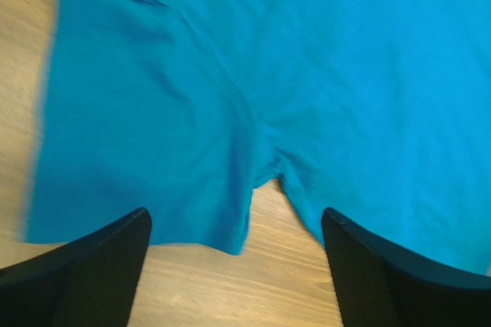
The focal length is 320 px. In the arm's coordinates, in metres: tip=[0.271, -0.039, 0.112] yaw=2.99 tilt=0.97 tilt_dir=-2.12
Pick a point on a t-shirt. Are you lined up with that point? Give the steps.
T-shirt: pixel (346, 103)
Going straight down, the gripper lands at: (174, 200)
Error right in the picture ≈ 0.167 m
Error up in the picture ≈ 0.086 m
Picture right, in the arm's axes = (cos(yaw), sin(yaw)) = (cos(2.99), sin(2.99)) = (-0.989, 0.151)
Picture up, in the arm's axes = (-sin(yaw), cos(yaw)) = (-0.151, -0.989)
Move = error right × picture right + error up × picture up = 0.167 × (-0.989, 0.151) + 0.086 × (-0.151, -0.989) = (-0.178, -0.060) m
Target = tip + move = (0.271, -0.039) + (-0.178, -0.060) = (0.093, -0.099) m
Distance to move = √((-0.178)² + (-0.060)²) = 0.188 m
Lined up (within 0.02 m)? 0.188 ≥ 0.02, so no
